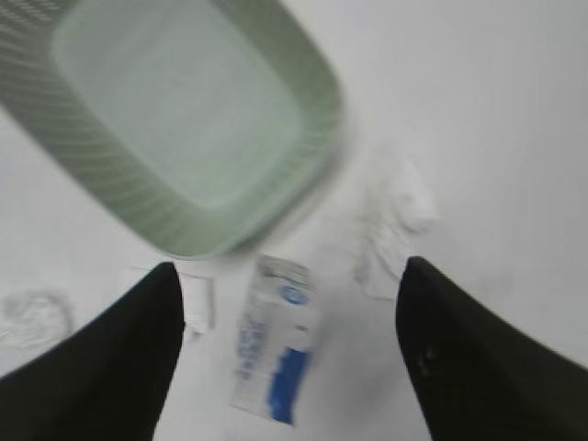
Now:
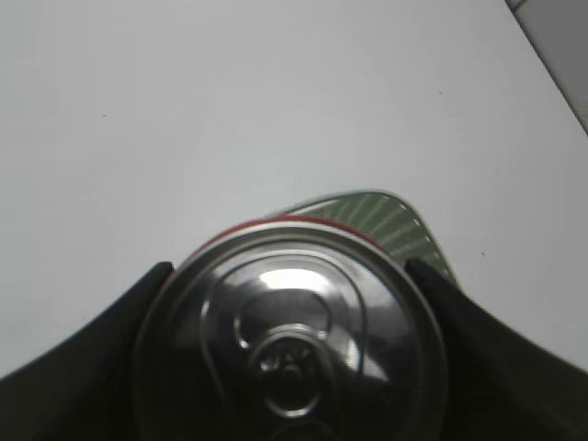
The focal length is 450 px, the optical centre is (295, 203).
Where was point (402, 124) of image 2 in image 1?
out of view
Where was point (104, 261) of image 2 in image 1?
out of view
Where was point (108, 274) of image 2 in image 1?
out of view
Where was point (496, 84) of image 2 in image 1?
out of view
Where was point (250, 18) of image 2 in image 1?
out of view
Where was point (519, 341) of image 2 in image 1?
on the gripper
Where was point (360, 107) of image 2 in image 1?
out of view
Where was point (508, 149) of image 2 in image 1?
out of view
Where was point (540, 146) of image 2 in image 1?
out of view
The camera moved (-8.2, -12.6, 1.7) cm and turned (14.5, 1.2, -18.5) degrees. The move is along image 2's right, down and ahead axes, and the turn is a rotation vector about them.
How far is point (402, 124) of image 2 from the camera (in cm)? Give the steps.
In image 1: out of view, so can't triangulate
Depth by eye ~ 36.5 cm
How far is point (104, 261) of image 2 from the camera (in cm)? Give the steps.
In image 1: out of view, so can't triangulate
Depth by eye ~ 33.9 cm
